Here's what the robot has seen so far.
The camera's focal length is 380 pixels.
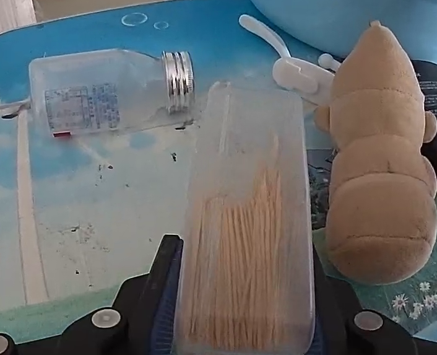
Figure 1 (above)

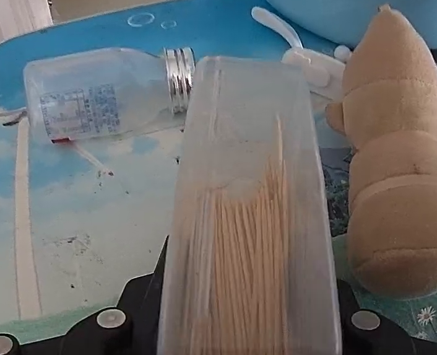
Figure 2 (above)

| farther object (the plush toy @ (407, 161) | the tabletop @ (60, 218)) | The tabletop |
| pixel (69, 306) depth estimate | 126 millimeters |
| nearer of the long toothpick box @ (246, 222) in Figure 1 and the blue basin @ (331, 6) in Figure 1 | The long toothpick box |
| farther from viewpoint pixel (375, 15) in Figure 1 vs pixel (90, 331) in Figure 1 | Pixel (375, 15) in Figure 1 |
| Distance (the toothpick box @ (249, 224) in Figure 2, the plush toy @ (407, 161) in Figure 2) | 64 millimeters |
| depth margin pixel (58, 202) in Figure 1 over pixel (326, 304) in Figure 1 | 76 millimeters |
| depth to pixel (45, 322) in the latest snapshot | 122 millimeters |
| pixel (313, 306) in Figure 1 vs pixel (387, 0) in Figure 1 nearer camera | Pixel (313, 306) in Figure 1 |
